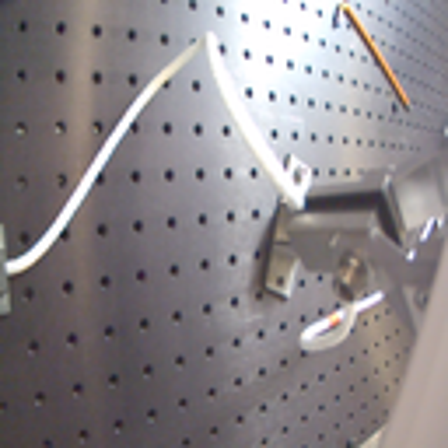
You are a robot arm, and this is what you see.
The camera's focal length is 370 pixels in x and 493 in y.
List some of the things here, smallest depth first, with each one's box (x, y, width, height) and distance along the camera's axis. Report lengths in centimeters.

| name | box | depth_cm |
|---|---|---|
| metal pegboard | [0, 0, 448, 448] | 24.2 |
| gray metal bracket | [266, 154, 38, 144] | 30.4 |

